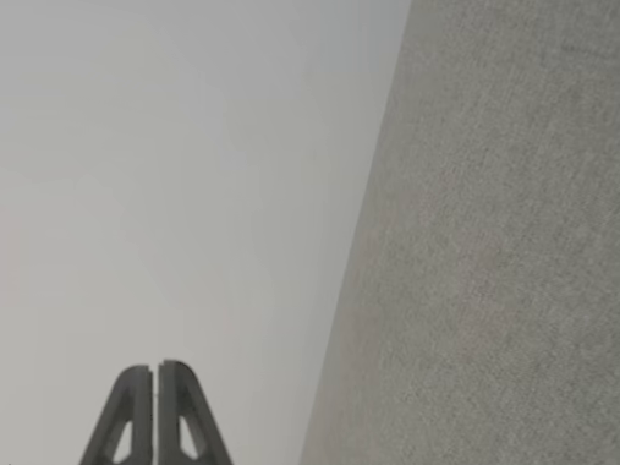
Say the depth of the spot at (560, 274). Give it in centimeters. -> 23
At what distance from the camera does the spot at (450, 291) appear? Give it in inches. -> 12
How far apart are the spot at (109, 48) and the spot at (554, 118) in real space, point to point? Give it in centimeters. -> 39
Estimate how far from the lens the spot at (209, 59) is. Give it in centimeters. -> 55
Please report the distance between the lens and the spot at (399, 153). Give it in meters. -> 0.38
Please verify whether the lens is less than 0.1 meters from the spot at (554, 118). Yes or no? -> no
